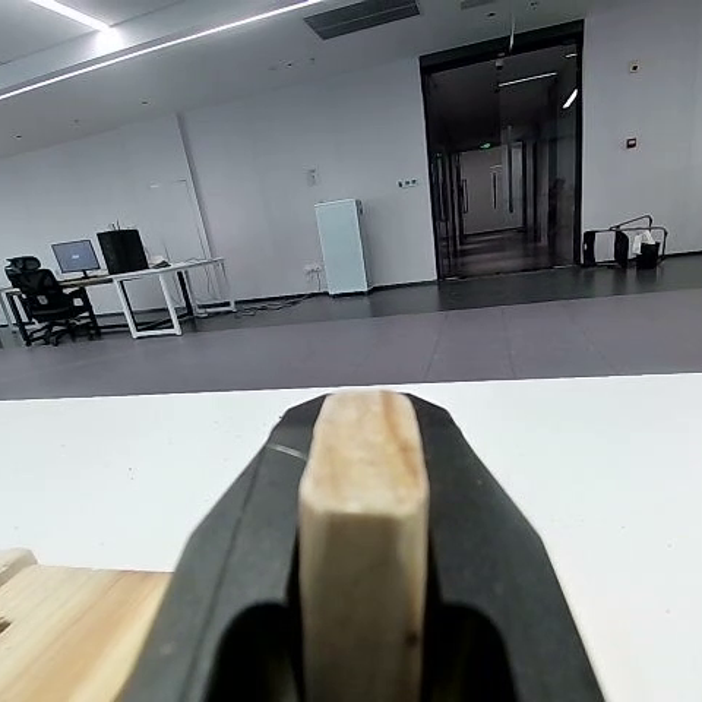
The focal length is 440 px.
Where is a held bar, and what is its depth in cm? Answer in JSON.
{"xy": [363, 556], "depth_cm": 5.8}
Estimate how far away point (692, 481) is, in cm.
25.1
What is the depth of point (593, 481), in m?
0.262
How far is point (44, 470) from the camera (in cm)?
37.3
